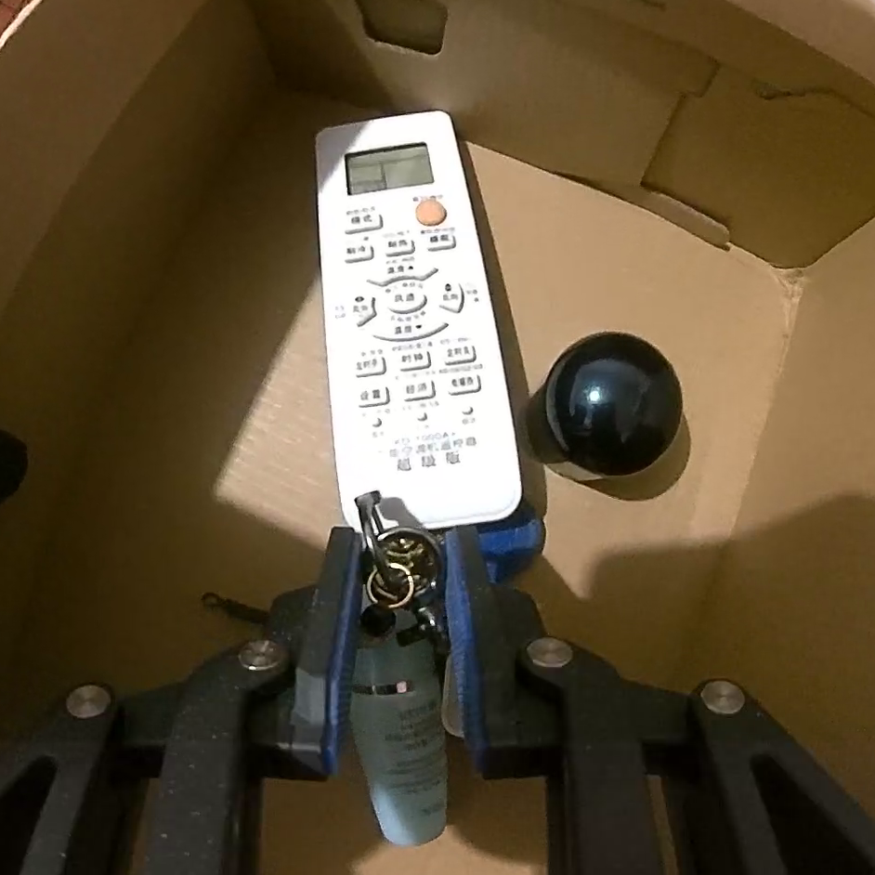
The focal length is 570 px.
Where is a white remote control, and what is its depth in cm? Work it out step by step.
Position in the image: (408, 319)
Endpoints: (325, 331), (498, 315)
Size in pixels = √((498 − 325)² + (331 − 315)²) = 174 px
Physical size ≈ 4.9 cm
Distance from the camera = focal length × physical size / size in pixels = 570 × 4.9 / 174 = 16.1 cm
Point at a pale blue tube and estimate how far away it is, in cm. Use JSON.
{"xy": [408, 755], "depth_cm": 13.1}
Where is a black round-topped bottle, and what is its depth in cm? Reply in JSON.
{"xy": [614, 403], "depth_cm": 13.3}
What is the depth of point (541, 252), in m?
0.181
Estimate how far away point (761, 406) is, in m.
0.166
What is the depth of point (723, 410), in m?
0.167
